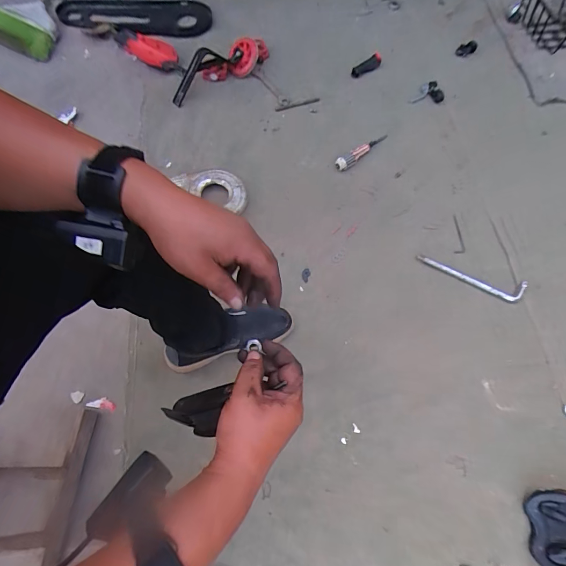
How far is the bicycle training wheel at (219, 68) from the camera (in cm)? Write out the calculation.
Opposite edges: (173, 97), (268, 53)
Actual size across the line of sight ≈ 33.2 cm
Size in pixels = √((268 − 173)² + (97 − 53)²) = 105 px
Focal length ≈ 370 px
Depth = focal length × actual size ÷ size in pixels = 370 × 33.2 ÷ 105 = 117.0 cm
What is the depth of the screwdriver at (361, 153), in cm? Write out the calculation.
Opposite edges: (334, 165), (387, 136)
Actual size across the line of sight ≈ 16.3 cm
Size in pixels = √((387 − 334)² + (165 − 136)²) = 60 px
Depth = focal length × actual size ÷ size in pixels = 370 × 16.3 ÷ 60 = 100.5 cm
